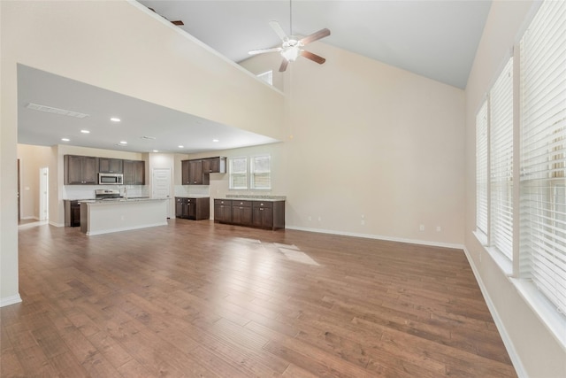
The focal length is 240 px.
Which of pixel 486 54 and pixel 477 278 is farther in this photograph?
pixel 477 278

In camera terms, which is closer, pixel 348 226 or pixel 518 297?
pixel 518 297

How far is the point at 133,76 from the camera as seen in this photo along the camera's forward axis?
3.45 meters

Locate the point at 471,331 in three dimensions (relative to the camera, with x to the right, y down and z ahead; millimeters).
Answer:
(1655, 1248, 2074)

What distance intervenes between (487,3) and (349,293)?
348cm

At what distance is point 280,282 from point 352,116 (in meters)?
4.54

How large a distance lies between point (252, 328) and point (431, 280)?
2527 millimetres

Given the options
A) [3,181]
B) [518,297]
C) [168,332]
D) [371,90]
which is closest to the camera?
[518,297]

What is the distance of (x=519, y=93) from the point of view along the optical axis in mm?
1650

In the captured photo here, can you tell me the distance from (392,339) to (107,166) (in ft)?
31.8

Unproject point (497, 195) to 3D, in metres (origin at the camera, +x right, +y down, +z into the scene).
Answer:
(2.19, 0.06, 2.42)

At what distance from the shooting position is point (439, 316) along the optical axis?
7.61 feet

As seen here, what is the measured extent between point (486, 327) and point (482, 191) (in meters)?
1.82

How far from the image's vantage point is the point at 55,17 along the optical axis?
2.73m

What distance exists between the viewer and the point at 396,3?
313 centimetres

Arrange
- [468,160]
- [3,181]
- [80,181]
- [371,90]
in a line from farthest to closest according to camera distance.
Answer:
1. [80,181]
2. [371,90]
3. [468,160]
4. [3,181]

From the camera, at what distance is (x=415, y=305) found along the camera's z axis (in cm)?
252

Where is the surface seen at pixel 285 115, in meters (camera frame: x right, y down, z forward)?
(0.07, -2.19, 7.07)

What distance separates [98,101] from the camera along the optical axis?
3.62 meters

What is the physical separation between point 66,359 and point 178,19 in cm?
698

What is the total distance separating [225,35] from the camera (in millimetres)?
6543

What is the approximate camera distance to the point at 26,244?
505cm

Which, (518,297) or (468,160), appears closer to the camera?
(518,297)
